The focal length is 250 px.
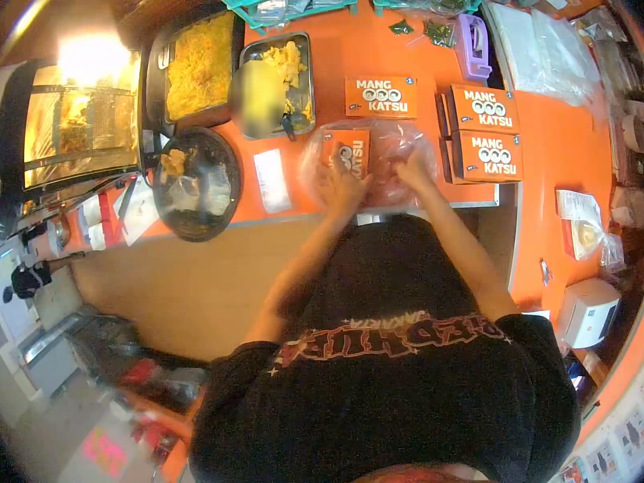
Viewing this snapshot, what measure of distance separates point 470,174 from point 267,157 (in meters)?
0.518

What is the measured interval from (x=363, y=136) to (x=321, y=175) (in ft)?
0.441

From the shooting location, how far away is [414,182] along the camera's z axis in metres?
0.498

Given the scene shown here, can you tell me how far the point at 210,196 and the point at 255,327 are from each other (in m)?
0.437

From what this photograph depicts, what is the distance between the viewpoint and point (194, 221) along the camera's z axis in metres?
0.685

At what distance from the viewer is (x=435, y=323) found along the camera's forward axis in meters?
0.242

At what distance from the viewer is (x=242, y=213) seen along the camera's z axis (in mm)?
932

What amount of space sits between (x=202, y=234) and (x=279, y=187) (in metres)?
0.280

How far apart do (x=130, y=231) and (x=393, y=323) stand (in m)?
1.070

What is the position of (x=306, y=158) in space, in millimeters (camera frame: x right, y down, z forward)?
(-38, -200, 574)

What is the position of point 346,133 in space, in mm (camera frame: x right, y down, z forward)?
(55, -254, 542)

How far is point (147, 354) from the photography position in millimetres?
1572

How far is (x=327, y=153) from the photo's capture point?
1.822ft

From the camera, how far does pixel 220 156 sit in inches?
24.70

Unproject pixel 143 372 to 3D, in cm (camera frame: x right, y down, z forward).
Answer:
(-170.5, 121.0, 163.1)

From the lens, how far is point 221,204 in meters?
0.645

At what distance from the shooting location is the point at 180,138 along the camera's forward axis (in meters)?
0.636
